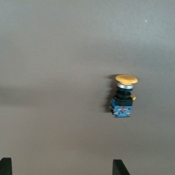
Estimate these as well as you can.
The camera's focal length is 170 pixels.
<question>Q: lateral offset of the button seen at column 123, row 96 from the end effector's fingertips. Use centimeters. Number only. Positive means right.</question>
<answer>+10.3</answer>
<question>What's the depth of the button seen at column 123, row 96 in this frame (centimeters)? Number only.</question>
<answer>31.5</answer>
<question>Looking at the wrist feed, should the fingers be moved up or down to point at the button seen at column 123, row 96?</question>
<answer>up</answer>
